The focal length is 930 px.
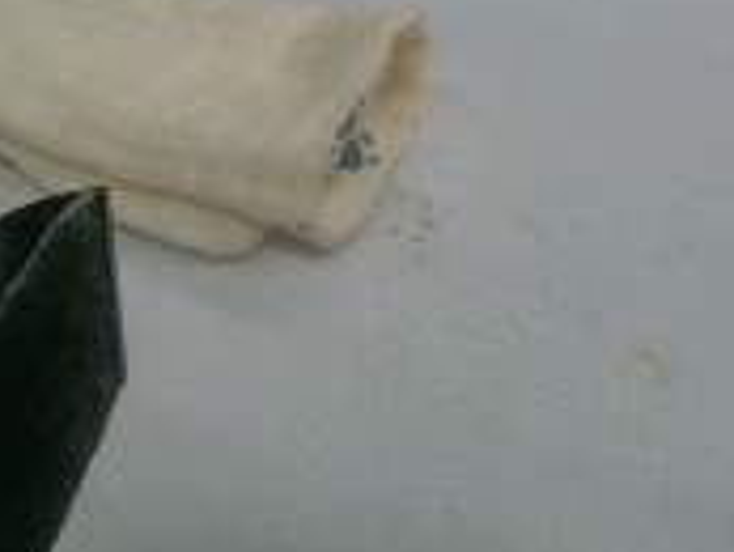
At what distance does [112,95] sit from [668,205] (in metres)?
0.13

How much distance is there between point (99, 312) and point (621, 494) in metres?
0.10

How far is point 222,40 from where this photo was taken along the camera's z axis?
0.758 ft

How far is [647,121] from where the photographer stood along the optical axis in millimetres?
228

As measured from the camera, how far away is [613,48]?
24.8 cm

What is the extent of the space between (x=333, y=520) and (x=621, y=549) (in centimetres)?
4.8

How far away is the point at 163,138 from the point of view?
193 mm

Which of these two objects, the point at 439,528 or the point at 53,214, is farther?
the point at 439,528

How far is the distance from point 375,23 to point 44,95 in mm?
77

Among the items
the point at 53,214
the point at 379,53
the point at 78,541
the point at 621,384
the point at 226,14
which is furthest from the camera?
the point at 226,14

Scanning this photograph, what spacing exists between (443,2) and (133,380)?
0.15m

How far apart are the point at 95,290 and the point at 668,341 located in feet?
0.39

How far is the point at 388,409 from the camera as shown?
174 mm

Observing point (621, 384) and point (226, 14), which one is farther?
point (226, 14)

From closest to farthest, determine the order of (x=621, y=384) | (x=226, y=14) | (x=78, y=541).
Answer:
(x=78, y=541) → (x=621, y=384) → (x=226, y=14)

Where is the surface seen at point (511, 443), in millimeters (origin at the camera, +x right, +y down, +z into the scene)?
(26, 30, 169)

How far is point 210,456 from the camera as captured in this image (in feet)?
0.55

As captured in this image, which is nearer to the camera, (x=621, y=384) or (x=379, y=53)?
(x=621, y=384)

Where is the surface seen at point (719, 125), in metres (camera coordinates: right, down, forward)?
(0.087, -0.038, 0.227)

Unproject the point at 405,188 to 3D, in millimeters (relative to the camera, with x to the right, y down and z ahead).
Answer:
(9, -20, 213)

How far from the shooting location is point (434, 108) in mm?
232

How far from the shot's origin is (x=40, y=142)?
201 mm

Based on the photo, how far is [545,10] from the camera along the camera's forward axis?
26.0 cm
